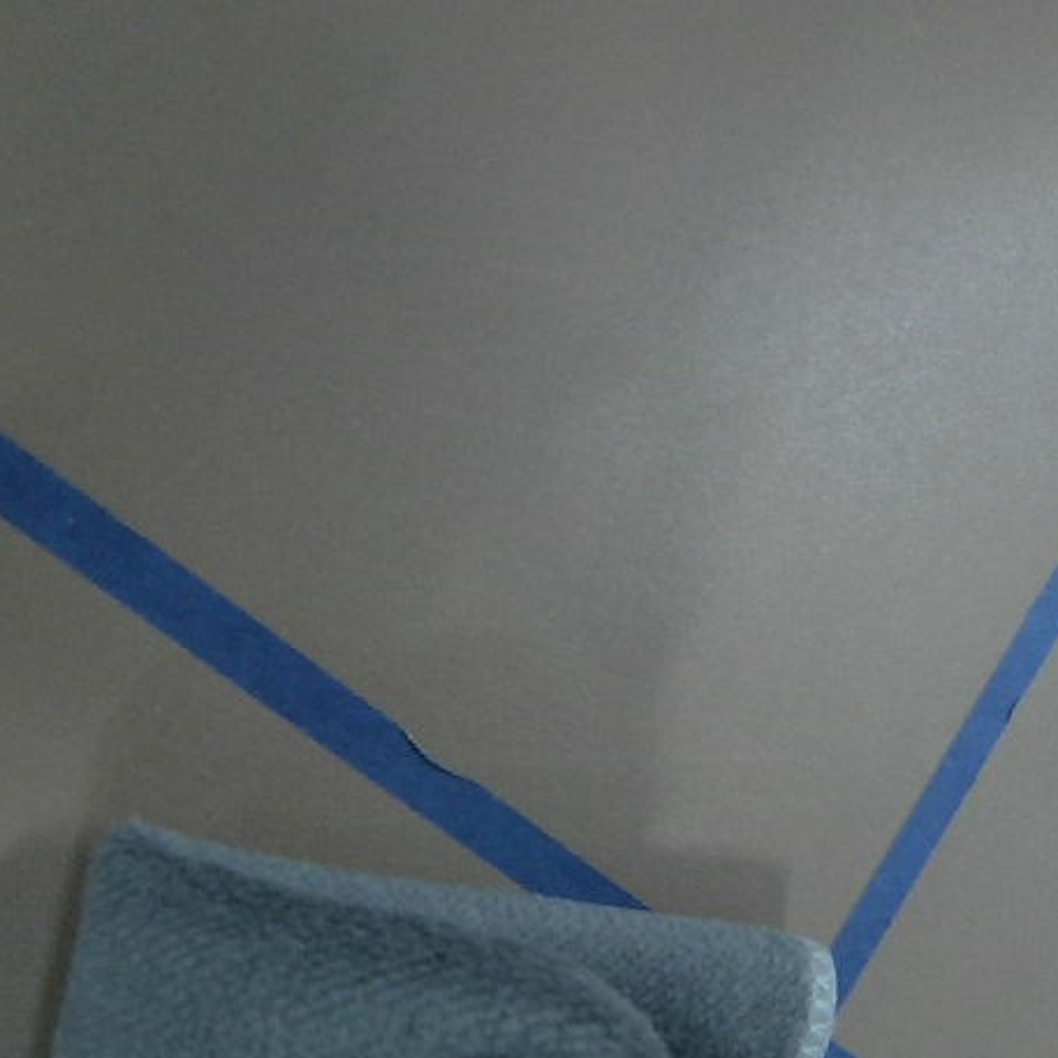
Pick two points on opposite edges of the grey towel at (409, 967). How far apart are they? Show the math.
Physical size: about 12.6 cm
Endpoints: (72, 967), (829, 967)
Size in pixels = 829 - 72 = 757 px
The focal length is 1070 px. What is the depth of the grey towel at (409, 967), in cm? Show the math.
Depth = focal length * physical size / size in pixels = 1070 * 12.6 / 757 = 17.8 cm
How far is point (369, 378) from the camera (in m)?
0.183
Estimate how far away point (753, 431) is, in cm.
21.0
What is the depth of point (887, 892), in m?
0.223
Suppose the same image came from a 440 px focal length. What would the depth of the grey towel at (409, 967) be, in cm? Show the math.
Depth = focal length * physical size / size in pixels = 440 * 12.6 / 757 = 7.3 cm
